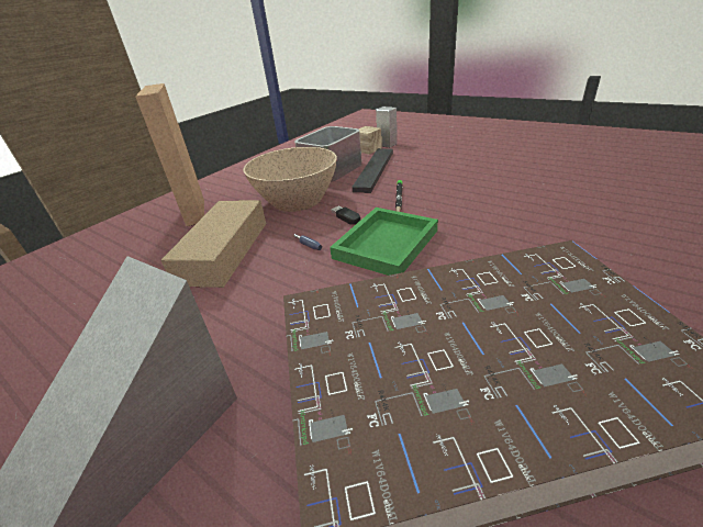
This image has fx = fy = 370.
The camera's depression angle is 35°.
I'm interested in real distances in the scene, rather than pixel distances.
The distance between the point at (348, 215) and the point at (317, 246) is 66 millimeters.
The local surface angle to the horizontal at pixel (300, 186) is 71°.
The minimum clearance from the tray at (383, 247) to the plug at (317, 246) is 18 millimeters.
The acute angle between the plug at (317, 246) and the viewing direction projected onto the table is 43°.
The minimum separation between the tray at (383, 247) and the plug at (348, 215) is 11 millimeters.
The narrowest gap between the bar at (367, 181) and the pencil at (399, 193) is 30 millimeters.
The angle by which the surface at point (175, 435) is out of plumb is 0°.
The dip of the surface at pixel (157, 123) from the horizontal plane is 90°.
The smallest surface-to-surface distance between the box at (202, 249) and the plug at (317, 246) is 46 millimeters.
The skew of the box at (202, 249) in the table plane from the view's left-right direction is 82°.
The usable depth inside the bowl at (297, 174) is 50 millimeters.
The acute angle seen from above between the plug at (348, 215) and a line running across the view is 52°.
